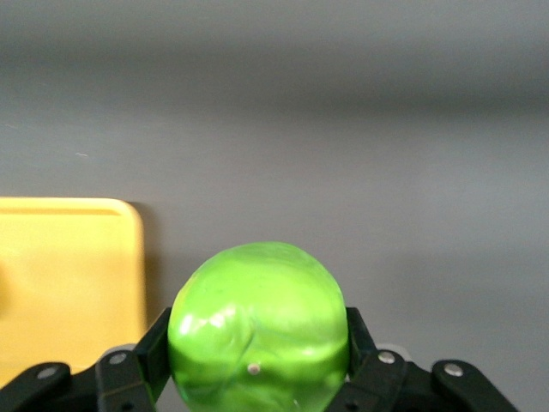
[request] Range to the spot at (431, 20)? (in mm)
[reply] 417
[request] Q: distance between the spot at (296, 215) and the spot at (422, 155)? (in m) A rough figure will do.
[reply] 0.18
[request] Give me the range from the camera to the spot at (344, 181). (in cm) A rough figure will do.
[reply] 43
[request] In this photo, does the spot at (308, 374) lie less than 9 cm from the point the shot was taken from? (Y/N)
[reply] N
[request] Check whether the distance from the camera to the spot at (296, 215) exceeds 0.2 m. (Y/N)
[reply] Y
